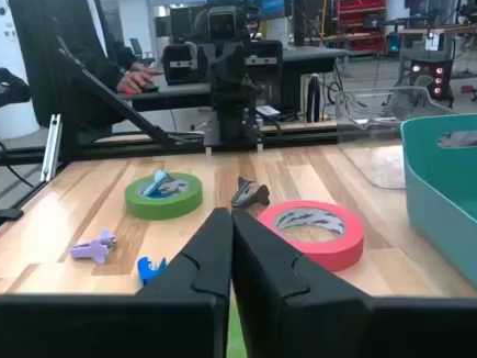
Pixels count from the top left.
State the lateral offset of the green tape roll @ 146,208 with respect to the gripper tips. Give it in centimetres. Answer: Best guess: 8.4 centimeters to the left.
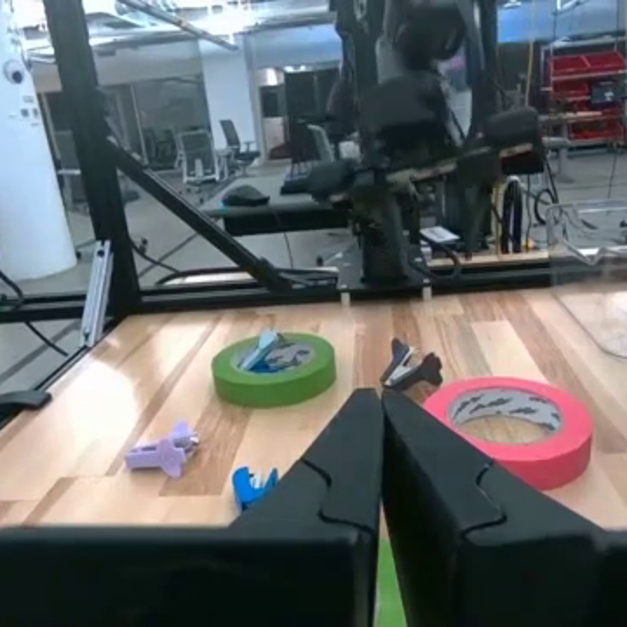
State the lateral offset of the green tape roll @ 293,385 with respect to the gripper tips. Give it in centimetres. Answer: Best guess: 4.2 centimeters to the left.
